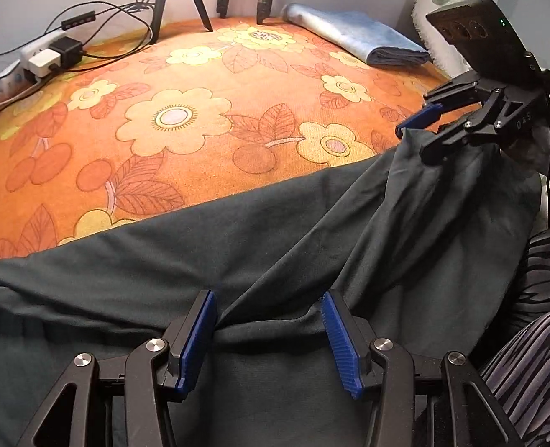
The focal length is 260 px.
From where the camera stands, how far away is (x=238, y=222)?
140mm

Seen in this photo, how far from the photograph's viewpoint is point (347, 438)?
0.079 m

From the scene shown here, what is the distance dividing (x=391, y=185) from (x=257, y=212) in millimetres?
89

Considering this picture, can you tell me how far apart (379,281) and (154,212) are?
0.137 metres

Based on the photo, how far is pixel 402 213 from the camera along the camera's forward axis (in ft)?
0.489

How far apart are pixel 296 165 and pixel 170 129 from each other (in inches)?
4.23

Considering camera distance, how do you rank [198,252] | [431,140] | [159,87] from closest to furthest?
[198,252] < [431,140] < [159,87]

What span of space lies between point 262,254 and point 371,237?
0.200 feet

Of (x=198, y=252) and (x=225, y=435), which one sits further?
(x=198, y=252)

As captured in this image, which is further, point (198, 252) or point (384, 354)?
point (198, 252)

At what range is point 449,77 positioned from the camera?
21.62 inches

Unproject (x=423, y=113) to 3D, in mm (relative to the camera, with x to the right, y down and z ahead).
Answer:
(140, -104, 198)

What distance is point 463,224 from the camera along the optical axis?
17.0 cm

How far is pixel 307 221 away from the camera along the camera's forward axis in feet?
0.484

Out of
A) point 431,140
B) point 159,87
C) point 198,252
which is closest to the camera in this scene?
point 198,252

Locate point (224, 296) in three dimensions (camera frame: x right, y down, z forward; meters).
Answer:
(-0.024, 0.035, 0.119)

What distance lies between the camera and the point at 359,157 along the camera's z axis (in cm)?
20.4

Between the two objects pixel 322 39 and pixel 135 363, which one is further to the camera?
pixel 322 39

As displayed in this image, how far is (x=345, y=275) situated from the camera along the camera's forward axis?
126mm

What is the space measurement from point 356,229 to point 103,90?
0.304m

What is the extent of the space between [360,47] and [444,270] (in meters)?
0.385

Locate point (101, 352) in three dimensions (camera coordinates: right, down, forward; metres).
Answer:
(-0.083, 0.061, 0.092)

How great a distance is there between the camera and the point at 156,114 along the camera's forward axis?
201 mm
